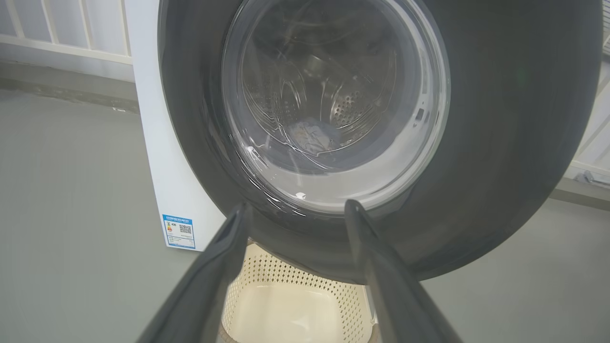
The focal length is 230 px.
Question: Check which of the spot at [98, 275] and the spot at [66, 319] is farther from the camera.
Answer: the spot at [98, 275]

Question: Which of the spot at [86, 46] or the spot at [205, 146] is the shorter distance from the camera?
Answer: The spot at [205, 146].

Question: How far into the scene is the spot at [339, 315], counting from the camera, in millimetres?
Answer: It's 459 mm away.

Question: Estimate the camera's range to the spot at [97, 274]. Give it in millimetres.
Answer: The depth is 474 mm.

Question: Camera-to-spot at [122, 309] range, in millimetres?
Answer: The spot at [122, 309] sits about 434 mm away.

